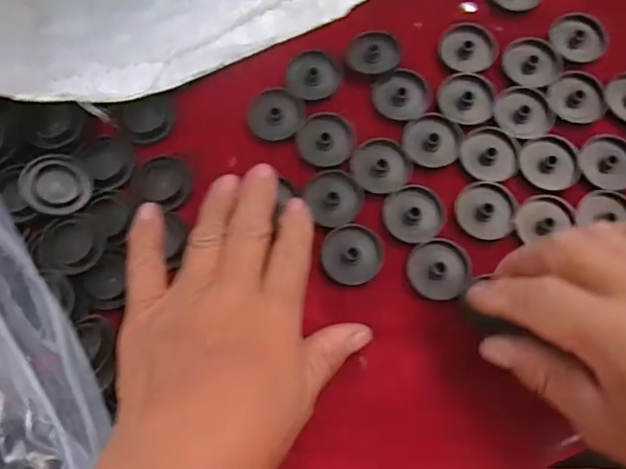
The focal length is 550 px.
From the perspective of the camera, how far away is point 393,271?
294 millimetres

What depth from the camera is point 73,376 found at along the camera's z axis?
0.28 m

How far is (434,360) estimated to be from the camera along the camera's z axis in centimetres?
27.9

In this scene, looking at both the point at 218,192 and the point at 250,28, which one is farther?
the point at 250,28

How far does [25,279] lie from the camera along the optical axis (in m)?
0.28

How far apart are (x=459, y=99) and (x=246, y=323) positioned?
180mm

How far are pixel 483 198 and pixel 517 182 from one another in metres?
0.02

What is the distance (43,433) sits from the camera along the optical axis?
27.4cm

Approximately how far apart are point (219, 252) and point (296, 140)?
0.09 meters

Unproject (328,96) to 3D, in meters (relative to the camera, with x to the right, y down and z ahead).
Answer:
(0.010, -0.082, 0.324)

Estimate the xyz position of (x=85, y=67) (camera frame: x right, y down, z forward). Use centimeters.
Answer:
(-12.8, -9.5, 32.0)

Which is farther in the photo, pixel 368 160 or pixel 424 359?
pixel 368 160

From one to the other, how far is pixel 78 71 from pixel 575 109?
0.28 metres

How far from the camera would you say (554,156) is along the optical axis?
11.82 inches

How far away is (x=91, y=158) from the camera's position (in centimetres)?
32.3

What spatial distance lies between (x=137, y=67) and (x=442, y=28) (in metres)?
0.18

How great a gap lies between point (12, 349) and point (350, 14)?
0.27 metres

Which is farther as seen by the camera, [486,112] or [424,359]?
[486,112]

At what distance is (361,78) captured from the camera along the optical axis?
32.5 centimetres

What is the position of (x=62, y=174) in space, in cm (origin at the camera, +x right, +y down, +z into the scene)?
(-13.8, -3.3, 31.1)

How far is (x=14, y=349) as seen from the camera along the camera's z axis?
0.924ft
